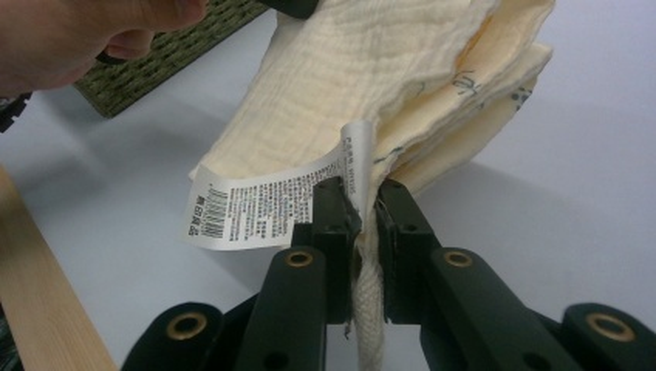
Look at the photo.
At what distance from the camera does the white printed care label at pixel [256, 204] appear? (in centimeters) 14 cm
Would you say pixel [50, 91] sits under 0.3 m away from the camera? no
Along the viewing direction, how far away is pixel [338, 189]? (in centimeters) 10 cm
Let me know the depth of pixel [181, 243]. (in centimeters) 22 cm
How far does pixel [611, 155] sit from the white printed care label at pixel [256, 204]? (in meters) 0.20 m
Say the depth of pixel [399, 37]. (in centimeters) 13 cm
